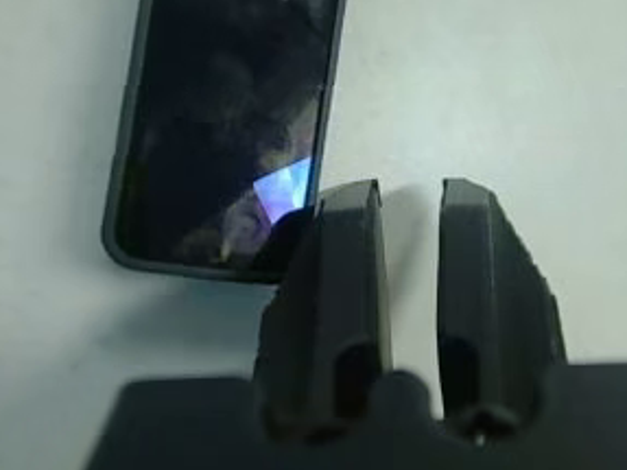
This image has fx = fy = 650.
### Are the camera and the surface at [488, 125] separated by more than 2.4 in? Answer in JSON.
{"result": true}

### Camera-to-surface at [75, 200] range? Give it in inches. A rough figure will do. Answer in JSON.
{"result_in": 4}

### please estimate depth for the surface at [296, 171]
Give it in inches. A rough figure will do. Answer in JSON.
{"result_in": 4}

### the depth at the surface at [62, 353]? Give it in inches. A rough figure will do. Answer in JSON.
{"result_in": 4}

